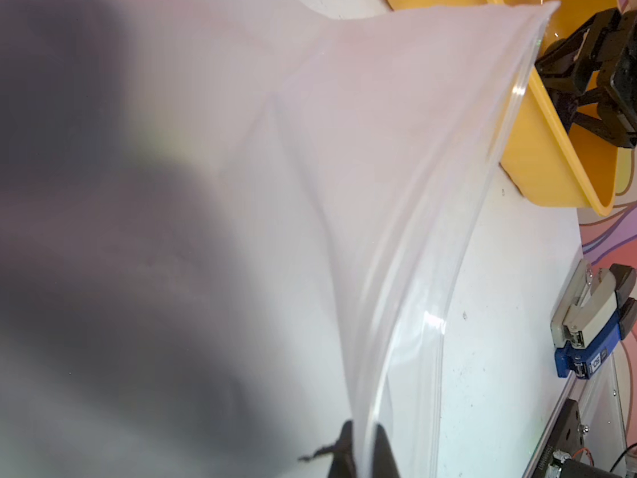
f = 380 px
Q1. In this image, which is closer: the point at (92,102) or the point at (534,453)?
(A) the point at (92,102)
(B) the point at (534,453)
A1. A

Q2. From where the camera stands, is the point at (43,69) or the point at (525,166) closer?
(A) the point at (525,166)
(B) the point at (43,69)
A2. B

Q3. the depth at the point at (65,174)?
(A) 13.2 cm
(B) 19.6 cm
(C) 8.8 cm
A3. A

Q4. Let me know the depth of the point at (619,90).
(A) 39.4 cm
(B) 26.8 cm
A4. B

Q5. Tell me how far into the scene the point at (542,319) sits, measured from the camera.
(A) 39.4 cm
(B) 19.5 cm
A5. A

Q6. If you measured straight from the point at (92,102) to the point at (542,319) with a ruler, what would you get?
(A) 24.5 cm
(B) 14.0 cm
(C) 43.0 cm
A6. C

